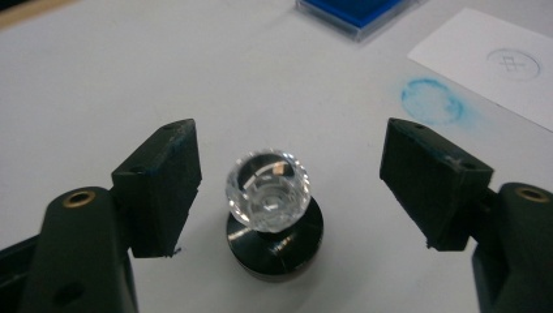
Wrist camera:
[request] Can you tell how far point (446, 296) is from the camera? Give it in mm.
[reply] 149 mm
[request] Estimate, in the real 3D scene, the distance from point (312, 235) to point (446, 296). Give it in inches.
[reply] 3.1 in
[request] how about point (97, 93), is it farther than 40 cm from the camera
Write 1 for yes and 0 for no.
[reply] 0
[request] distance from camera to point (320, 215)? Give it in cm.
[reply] 15.8 cm
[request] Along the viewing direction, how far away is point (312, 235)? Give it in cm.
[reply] 15.2 cm
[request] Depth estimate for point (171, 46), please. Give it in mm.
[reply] 288 mm
